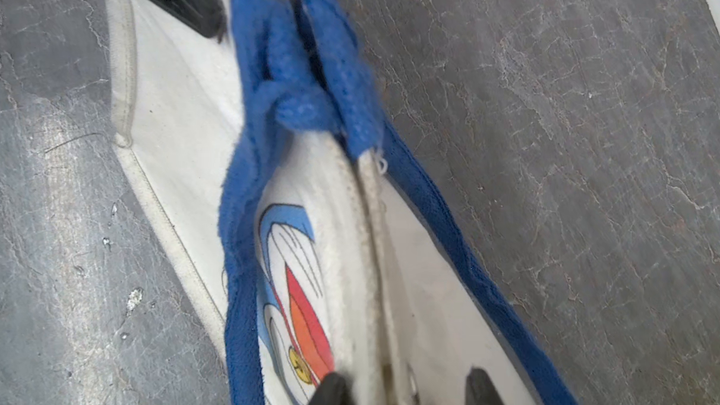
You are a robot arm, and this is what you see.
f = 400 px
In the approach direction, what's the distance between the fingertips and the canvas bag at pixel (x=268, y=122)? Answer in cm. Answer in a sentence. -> The approach depth from the fingertips to the canvas bag at pixel (x=268, y=122) is about 2.5 centimetres.
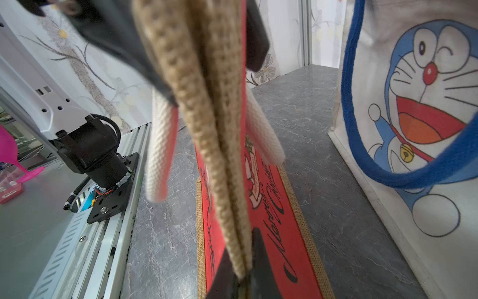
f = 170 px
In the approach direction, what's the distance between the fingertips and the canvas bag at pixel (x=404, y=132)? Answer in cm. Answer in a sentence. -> The approach depth from the fingertips to the canvas bag at pixel (x=404, y=132) is about 10.3 centimetres.
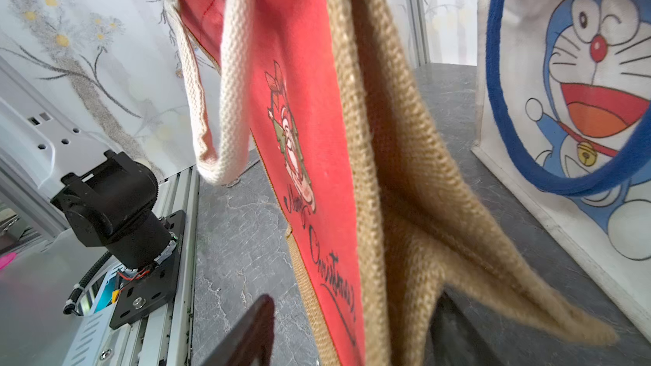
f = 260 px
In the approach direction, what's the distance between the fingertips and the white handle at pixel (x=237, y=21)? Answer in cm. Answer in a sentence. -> The approach depth from the fingertips to the white handle at pixel (x=237, y=21) is about 5.3 centimetres.
